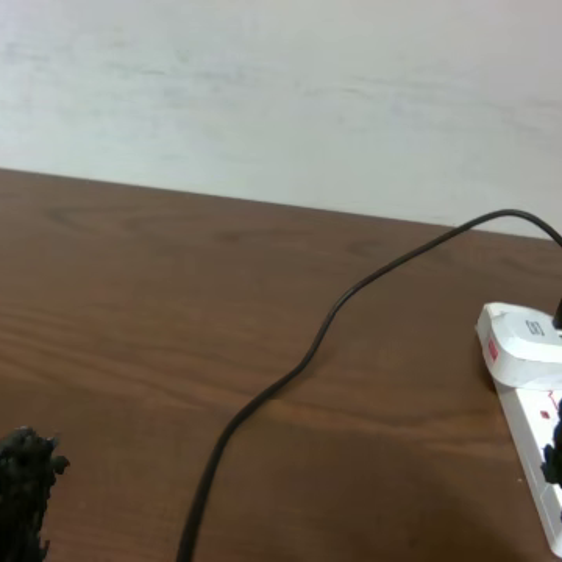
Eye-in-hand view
1. How far away is the white adapter @ <544, 359> from the hand's fingertips?
From the fingertips, the distance to the white adapter @ <544, 359> comes to 27.4 centimetres.
